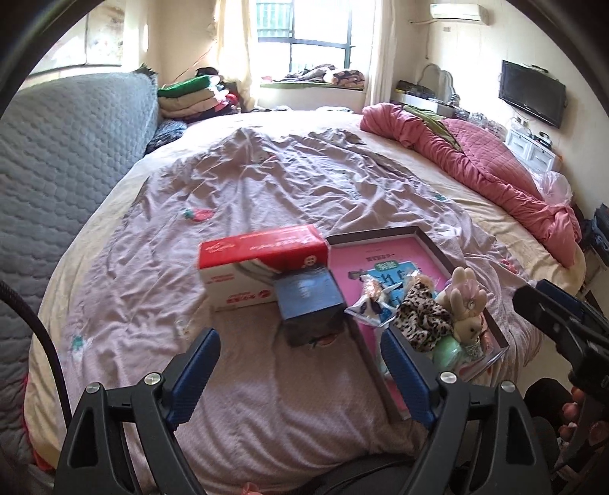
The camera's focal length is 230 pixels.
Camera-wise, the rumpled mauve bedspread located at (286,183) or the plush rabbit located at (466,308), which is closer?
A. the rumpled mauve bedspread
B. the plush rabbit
B
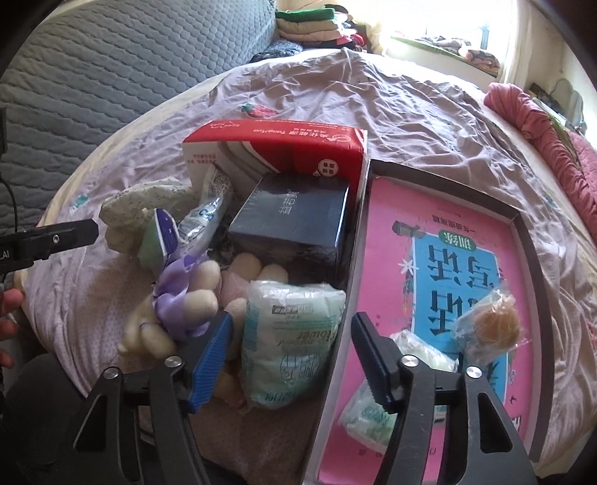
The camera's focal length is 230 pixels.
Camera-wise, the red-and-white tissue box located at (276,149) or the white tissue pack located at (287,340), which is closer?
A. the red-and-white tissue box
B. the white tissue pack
B
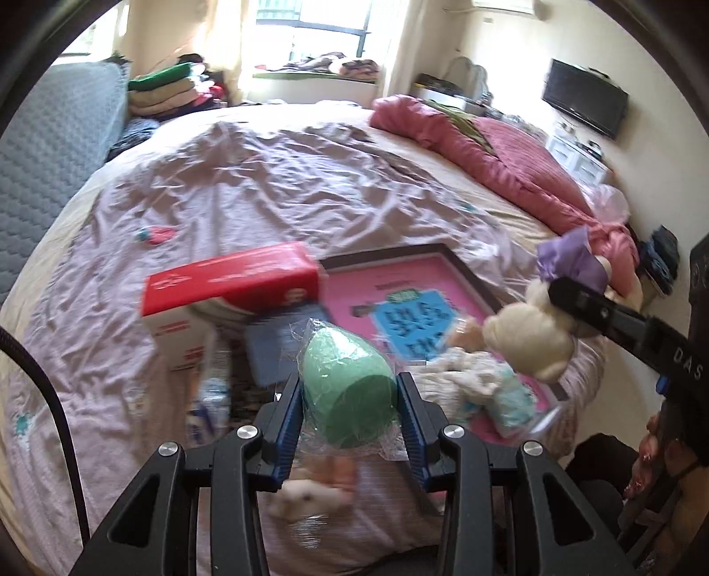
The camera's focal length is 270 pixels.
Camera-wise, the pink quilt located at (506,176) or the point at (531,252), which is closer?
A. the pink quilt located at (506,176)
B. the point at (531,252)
B
